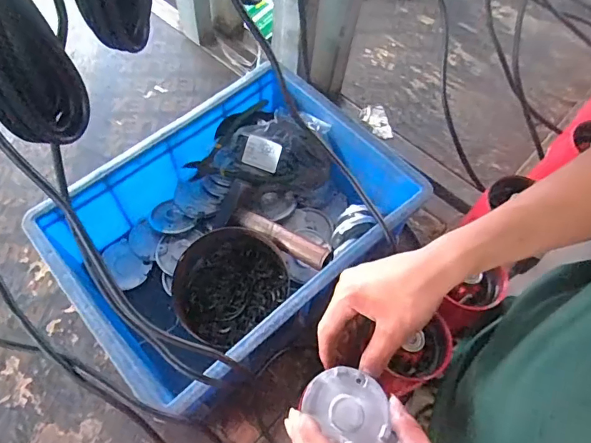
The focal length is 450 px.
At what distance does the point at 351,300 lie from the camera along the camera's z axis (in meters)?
0.407

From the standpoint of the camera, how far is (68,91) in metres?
0.324

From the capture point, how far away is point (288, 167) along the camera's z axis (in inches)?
24.94

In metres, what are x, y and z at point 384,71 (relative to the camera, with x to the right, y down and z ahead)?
(0.164, -0.280, 0.857)

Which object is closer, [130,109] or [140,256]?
[140,256]

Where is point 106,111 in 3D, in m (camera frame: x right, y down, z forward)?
(-0.335, -0.195, 0.770)

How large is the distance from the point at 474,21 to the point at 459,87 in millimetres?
199

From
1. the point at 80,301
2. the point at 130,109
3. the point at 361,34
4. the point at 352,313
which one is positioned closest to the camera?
the point at 352,313

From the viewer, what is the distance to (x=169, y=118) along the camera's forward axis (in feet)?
2.543

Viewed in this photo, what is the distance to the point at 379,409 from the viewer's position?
0.395 metres

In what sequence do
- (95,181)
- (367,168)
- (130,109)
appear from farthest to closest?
(130,109), (367,168), (95,181)

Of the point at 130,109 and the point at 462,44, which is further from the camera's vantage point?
the point at 462,44

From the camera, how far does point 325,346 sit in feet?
1.410

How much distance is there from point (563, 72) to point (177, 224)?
77.0 centimetres

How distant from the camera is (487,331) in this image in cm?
45.5

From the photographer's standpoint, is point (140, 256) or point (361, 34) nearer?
point (140, 256)

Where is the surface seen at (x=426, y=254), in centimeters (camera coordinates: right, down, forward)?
(11.3, 2.9, 40.3)

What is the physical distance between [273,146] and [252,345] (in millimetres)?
281

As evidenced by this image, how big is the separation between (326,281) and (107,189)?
30.4 cm

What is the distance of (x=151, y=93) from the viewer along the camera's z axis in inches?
31.17

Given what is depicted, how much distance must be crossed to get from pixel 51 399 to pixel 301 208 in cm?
41.7

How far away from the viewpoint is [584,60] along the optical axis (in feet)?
2.960

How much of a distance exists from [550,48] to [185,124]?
74.9cm
